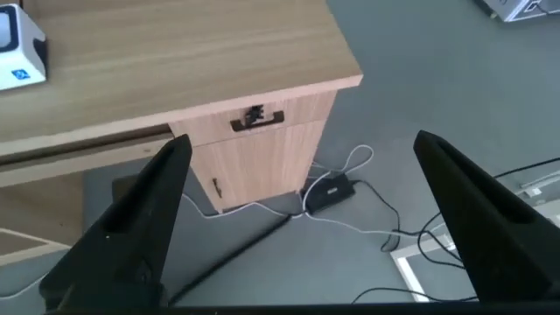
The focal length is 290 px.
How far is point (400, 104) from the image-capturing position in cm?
143.9

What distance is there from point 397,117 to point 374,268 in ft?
2.38

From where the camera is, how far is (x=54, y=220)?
0.94 meters

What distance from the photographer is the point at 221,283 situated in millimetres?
1003

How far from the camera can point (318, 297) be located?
3.353 feet

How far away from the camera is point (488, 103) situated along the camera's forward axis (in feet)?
4.91

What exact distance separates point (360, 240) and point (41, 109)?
3.414 feet

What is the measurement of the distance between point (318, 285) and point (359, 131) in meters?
0.70

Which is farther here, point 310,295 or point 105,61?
point 310,295

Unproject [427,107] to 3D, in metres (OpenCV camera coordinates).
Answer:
(0.752, -0.253, 1.443)

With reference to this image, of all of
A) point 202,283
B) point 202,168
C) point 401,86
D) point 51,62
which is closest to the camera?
point 51,62

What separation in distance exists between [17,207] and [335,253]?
3.354 ft

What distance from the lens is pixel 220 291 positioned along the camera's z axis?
3.251 ft

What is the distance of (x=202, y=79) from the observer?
490mm

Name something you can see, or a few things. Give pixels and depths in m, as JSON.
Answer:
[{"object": "scanner", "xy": [13, 52], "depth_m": 0.420}]

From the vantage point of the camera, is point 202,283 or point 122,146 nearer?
point 122,146

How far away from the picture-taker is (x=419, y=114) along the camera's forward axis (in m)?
1.42

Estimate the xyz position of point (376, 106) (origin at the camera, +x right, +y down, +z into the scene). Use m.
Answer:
(0.485, -0.252, 1.421)
